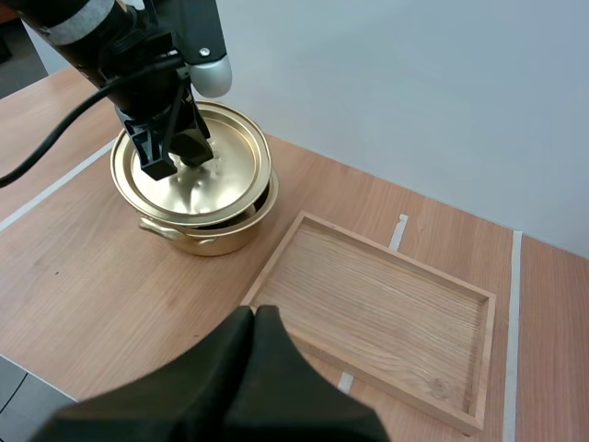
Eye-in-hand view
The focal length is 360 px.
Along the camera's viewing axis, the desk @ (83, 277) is 398 mm out.
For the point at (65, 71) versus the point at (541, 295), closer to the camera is the point at (541, 295).
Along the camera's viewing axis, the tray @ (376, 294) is 420 mm out.
